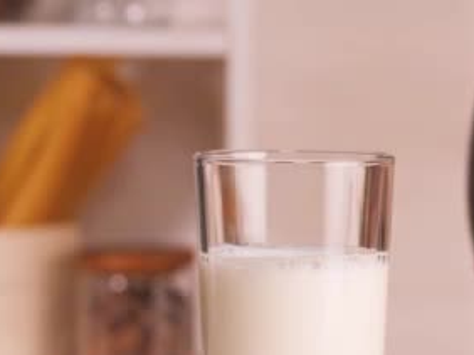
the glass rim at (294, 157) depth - 0.79 m
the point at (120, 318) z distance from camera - 1.71 m
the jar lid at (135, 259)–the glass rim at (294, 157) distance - 0.92 m
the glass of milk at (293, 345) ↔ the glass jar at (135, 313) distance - 0.95 m
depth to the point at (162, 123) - 1.91 m
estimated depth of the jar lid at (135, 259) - 1.69 m
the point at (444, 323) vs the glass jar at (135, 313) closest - the glass jar at (135, 313)
